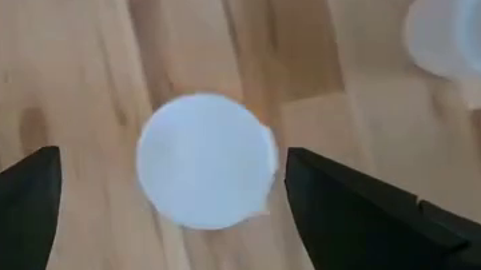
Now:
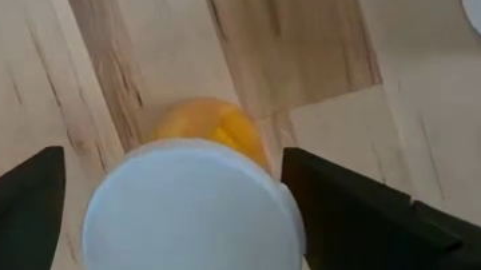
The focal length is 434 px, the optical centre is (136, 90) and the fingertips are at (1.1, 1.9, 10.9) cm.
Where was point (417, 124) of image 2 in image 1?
[369, 124]
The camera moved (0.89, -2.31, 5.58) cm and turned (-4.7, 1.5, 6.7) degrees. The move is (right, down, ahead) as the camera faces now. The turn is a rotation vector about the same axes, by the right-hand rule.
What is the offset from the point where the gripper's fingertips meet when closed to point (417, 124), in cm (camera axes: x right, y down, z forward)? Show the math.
Match in image 1: (369, 124)
Lens distortion: small
Corrected for the turn = (369, 124) rotated by (4.7, -1.5, -6.7) degrees = (355, 62)
Disparity in x = 355 - 417 = -62 px
Pixels from centre = 355 - 136 = 219 px
Depth = (focal length × move right - pixels from centre × move ahead) / disparity = (434 × 0.89 - 219 × 5.58) / (-62) = (386.26 - 1222.02) / (-62) = -835.76 / (-62) = 13.5 cm
Right of the camera = (x - centre x) × depth / focal length = (417 - 136) × 13.5 / 434 = 8.7 cm
Down from the camera = (y - centre y) × depth / focal length = (124 - 90) × 13.5 / 434 = 1.1 cm
From the fingertips = (right, down, depth) - fingertips = (8.7, 1.1, 13.5) - (1.1, 1.9, 10.9) = (7.6, -0.8, 2.6) cm
Between the fingers? no
